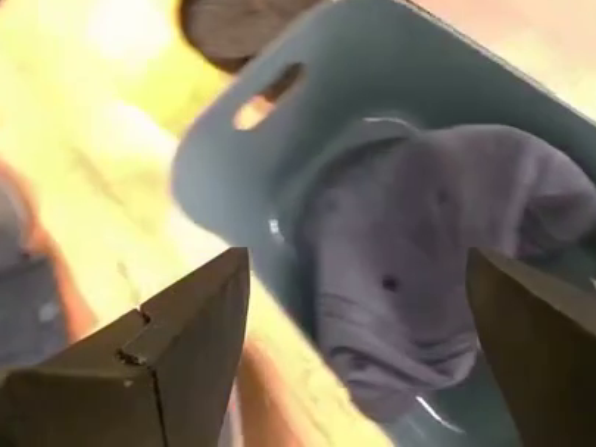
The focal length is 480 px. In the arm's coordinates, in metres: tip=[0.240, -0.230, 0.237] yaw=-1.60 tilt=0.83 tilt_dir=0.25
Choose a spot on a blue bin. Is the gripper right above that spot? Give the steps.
Blue bin: pixel (395, 71)
Where the gripper would land: (442, 355)
Offset right in the image ≈ -0.010 m
Offset up in the image ≈ 0.186 m
Image right, in the arm's axes = (cos(yaw), sin(yaw)) = (cos(-1.60), sin(-1.60)) = (-0.029, -1.000)
Image up, in the arm's axes = (-sin(yaw), cos(yaw)) = (1.000, -0.029)
Move = offset right × image right + offset up × image up = -0.010 × (-0.029, -1.000) + 0.186 × (1.000, -0.029) = (0.186, 0.005) m
Target = tip + move = (0.240, -0.230) + (0.186, 0.005) = (0.426, -0.225) m
Distance to move = √(0.186² + 0.005²) = 0.186 m
Lined up (within 0.02 m)? 0.186 ≥ 0.02, so no
